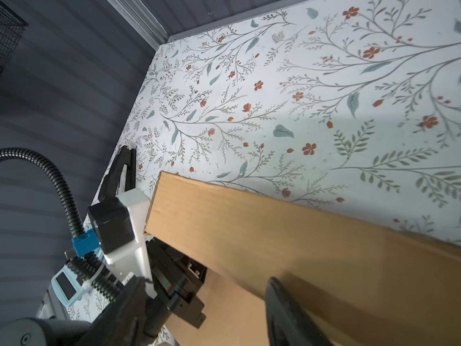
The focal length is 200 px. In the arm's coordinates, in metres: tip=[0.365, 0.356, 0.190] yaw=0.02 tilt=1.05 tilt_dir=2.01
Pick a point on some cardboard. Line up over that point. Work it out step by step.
Cardboard: at (396, 294)
Going straight down, the gripper lands at: (229, 286)
Error right in the image ~ 0.072 m
Error up in the image ~ -0.001 m
Image right, in the arm's axes = (cos(yaw), sin(yaw)) = (cos(0.02), sin(0.02)) = (1.000, 0.020)
Image up, in the arm's axes = (-sin(yaw), cos(yaw)) = (-0.020, 1.000)
Move = error right * image right + error up * image up = 0.072 * (1.000, 0.020) + (-0.001) * (-0.020, 1.000) = (0.072, 0.000) m
Goal = tip + move = (0.365, 0.356) + (0.072, 0.000) = (0.437, 0.356) m
Length of the move = sqrt(0.072**2 + 0.000**2) = 0.072 m
Lined up already (within 0.02 m)? 0.072 >= 0.02, so no
